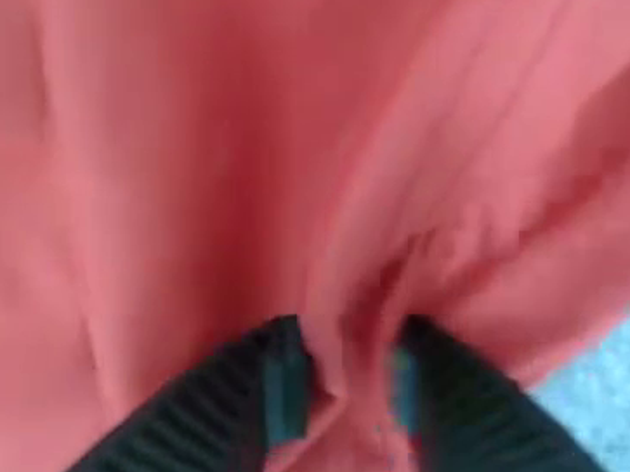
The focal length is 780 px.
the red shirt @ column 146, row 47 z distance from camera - 11.0 centimeters
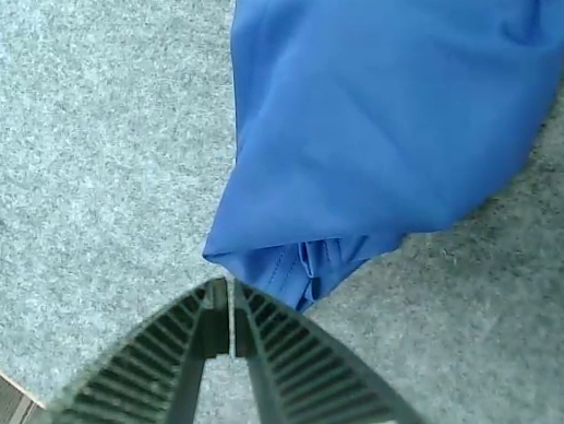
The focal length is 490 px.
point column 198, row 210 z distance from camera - 27.2 centimeters
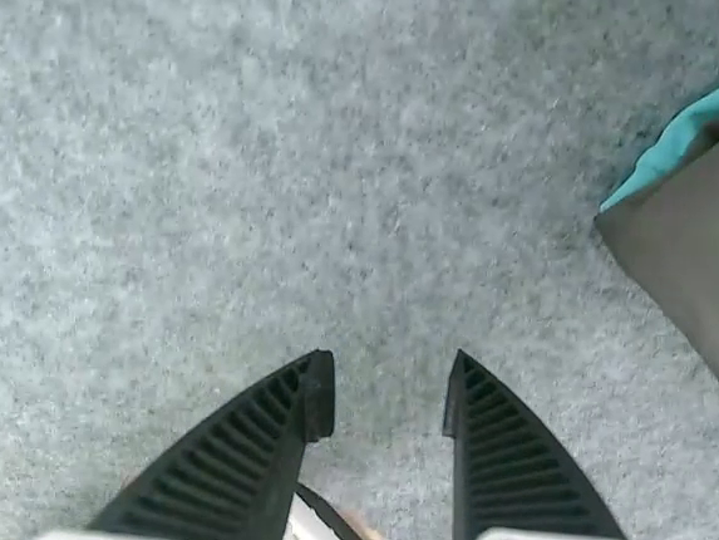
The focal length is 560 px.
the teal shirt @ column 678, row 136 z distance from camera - 19.0 centimeters
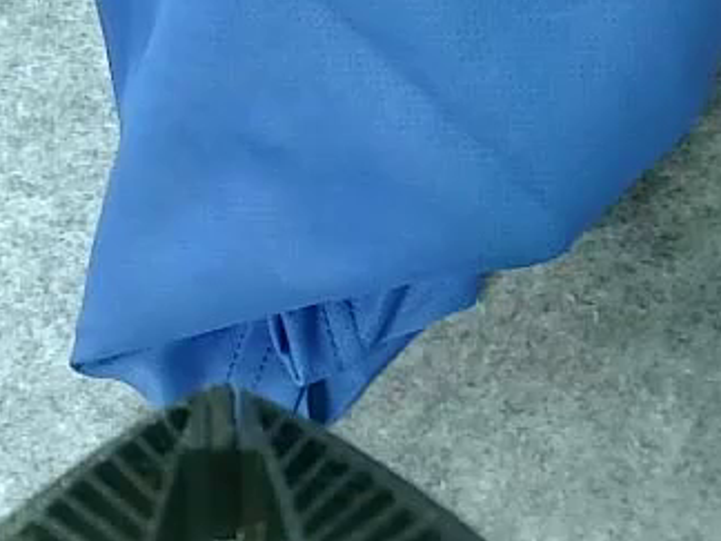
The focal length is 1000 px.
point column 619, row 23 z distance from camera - 18.2 centimeters
